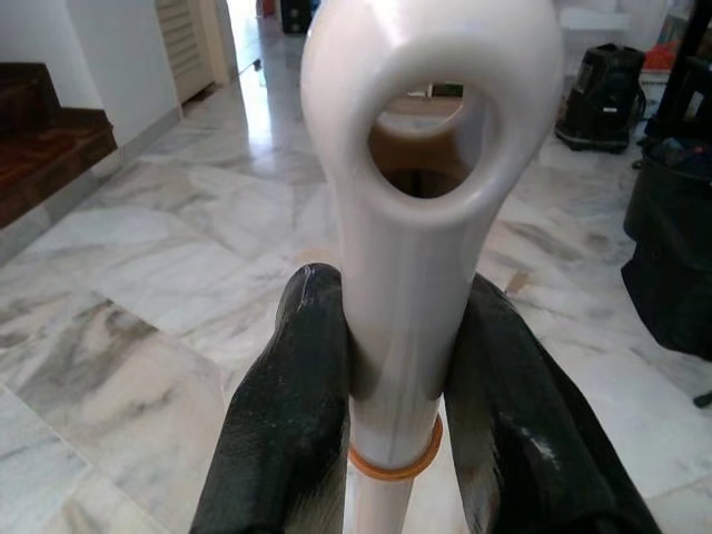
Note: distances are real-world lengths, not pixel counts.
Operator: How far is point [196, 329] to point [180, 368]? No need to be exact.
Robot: 13 cm.
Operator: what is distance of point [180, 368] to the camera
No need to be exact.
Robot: 108 cm.
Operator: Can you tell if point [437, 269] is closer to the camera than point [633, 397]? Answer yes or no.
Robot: Yes.
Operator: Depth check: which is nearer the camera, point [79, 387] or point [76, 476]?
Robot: Point [76, 476].
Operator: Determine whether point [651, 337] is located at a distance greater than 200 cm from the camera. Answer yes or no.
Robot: No.
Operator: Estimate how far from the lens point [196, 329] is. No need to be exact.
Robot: 119 cm.
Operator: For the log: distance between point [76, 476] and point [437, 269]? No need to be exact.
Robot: 107 cm.
